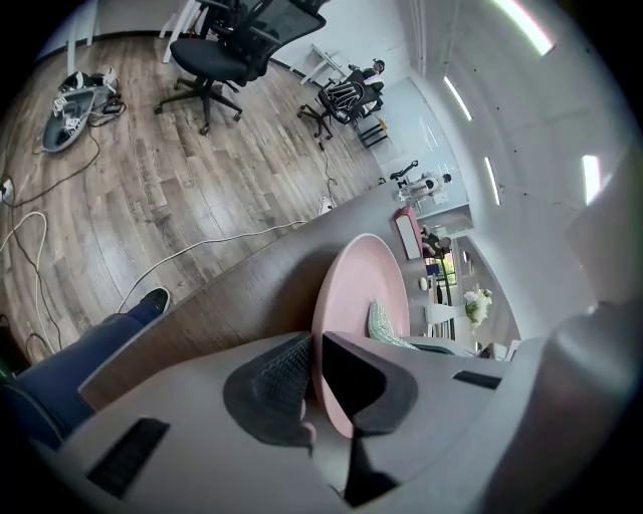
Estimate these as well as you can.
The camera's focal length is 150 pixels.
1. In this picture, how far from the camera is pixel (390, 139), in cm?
It's about 347.9 centimetres away.
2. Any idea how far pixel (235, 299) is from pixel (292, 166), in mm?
approx 1500 millimetres
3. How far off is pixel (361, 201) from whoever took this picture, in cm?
Estimated at 28.4 centimetres.
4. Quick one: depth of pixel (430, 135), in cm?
It's roughly 292.6 centimetres from the lens.
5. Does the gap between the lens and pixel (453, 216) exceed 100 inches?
Yes
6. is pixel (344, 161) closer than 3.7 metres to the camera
Yes
